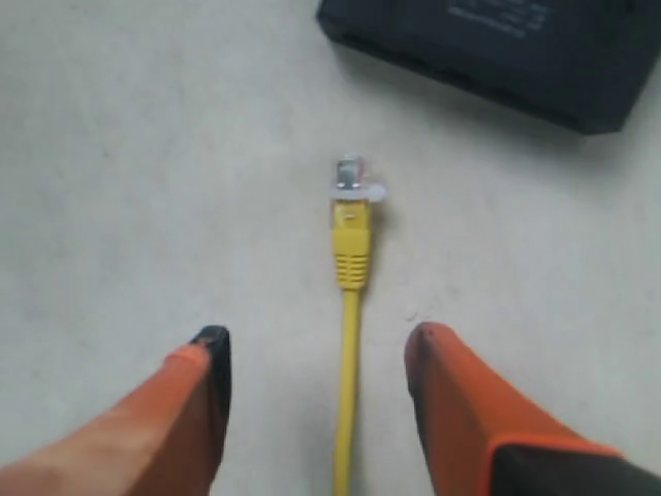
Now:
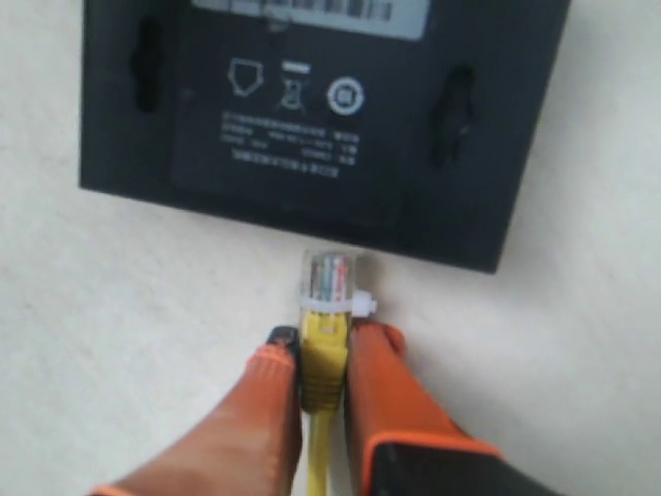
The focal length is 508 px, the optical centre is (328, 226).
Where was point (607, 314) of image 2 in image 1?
[655, 244]
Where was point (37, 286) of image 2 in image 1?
[226, 79]
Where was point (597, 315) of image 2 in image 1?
[647, 243]
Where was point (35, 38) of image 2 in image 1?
out of view
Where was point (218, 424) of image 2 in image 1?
on the gripper
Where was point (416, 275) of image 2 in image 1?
[529, 171]
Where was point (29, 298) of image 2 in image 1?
[215, 86]
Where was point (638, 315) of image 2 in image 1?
out of view
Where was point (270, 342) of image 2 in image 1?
on the gripper
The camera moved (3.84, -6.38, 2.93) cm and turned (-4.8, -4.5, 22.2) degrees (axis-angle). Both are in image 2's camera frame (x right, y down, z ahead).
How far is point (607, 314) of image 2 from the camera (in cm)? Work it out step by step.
Match in image 1: (655, 244)
Lens distortion: small
Without the rotation = (655, 244) rotated by (4.8, 4.5, -22.2) degrees = (690, 61)
Parallax in y = 61 − 314 = -253 px
Pixels from centre = 61 − 226 = -165 px
Depth = (focal length × move down − pixels from centre × move ahead) / parallax = (508 × (-6.38) − (-165) × 2.93) / (-253) = (-3241.04 − (-483.45)) / (-253) = -2757.59 / (-253) = 10.9 cm
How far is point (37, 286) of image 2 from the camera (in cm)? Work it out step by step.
Match in image 1: (226, 79)
Lens distortion: small
Without the rotation = (226, 79) rotated by (4.8, 4.5, -22.2) degrees = (208, 78)
Parallax in y = 78 − 286 = -208 px
Pixels from centre = 78 − 226 = -148 px
Depth = (focal length × move down − pixels from centre × move ahead) / parallax = (508 × (-6.38) − (-148) × 2.93) / (-208) = (-3241.04 − (-433.64)) / (-208) = -2807.4 / (-208) = 13.5 cm
